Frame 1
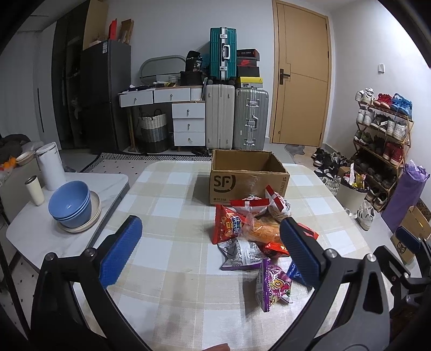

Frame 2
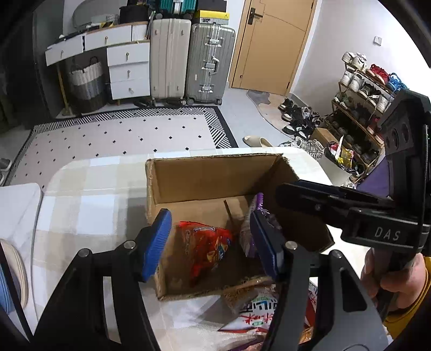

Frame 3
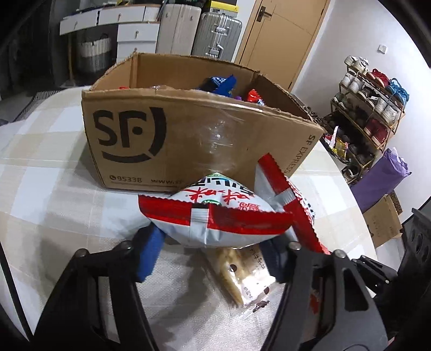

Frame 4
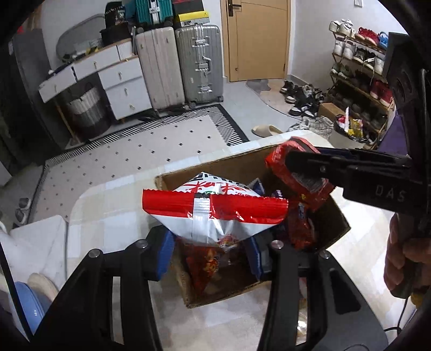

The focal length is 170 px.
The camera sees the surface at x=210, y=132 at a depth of 4.6 feet.
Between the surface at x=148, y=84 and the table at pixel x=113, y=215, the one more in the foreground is the table at pixel x=113, y=215.
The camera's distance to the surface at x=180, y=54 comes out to 4.1 feet.
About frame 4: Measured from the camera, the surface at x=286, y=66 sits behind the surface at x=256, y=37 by 1.6 feet.
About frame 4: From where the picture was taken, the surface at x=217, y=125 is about 4.9 feet away.
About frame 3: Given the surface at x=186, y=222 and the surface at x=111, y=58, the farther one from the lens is the surface at x=111, y=58.
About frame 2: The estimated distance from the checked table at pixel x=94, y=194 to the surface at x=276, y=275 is 1.0 feet.
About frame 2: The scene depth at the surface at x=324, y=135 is 4.7 feet.
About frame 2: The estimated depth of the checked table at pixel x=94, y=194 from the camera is 0.8 feet.
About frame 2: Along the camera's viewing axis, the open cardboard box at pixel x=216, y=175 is 0.8 feet out.
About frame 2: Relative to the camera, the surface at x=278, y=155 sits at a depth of 0.8 feet.
